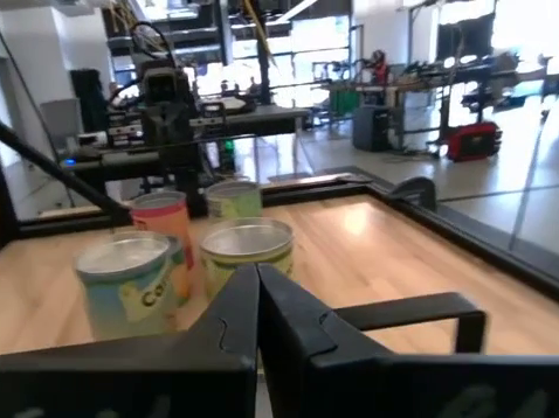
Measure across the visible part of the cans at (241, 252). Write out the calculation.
Real span ≈ 6.4 cm
Endpoints: (204, 263), (293, 238)
Span in pixels = √((293 − 204)² + (263 − 238)²) = 92 px
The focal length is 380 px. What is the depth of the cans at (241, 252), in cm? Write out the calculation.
Distance = focal length × real span ÷ span in pixels = 380 × 6.4 ÷ 92 = 26.4 cm
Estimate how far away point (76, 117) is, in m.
3.183
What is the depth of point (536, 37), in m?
3.970
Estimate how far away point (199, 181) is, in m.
0.763
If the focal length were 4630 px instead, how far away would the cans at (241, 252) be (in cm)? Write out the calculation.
Distance = focal length × real span ÷ span in pixels = 4630 × 6.4 ÷ 92 = 322.1 cm
